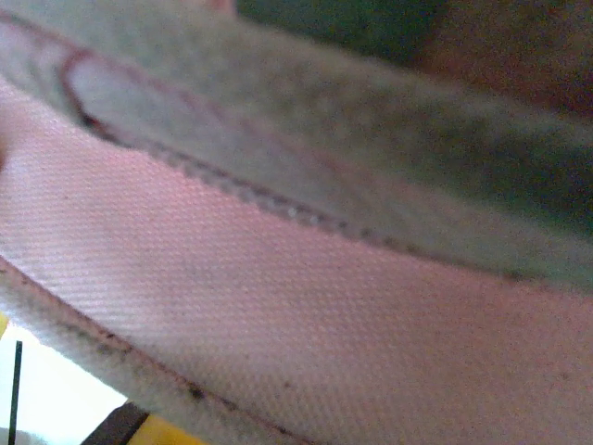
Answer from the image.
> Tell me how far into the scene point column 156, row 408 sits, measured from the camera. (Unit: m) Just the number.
0.051
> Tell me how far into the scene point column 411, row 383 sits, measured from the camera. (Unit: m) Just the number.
0.053
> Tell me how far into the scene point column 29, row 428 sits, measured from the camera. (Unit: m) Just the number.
0.177
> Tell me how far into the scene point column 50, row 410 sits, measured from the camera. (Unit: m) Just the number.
0.176
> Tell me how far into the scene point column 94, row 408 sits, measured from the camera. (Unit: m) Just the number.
0.171
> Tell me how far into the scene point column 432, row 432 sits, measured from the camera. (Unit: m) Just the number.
0.053
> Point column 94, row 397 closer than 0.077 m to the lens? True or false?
false
